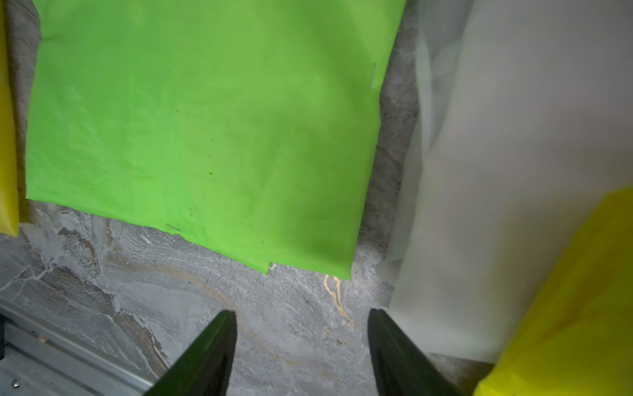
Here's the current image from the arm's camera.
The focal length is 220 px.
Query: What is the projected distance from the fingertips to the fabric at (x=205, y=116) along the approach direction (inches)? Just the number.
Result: 2.8
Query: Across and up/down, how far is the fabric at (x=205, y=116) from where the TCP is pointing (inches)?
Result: left: 2.4, up: 2.7
